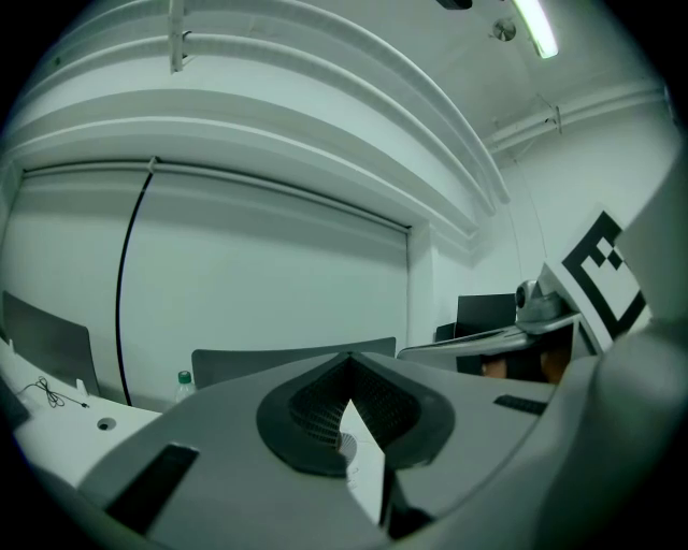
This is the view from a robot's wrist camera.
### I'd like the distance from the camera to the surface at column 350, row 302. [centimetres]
94.0 centimetres

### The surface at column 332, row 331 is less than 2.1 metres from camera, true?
yes

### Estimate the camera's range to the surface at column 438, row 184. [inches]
43.6 inches

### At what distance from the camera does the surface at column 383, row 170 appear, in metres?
0.939 metres

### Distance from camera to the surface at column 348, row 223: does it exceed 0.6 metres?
yes

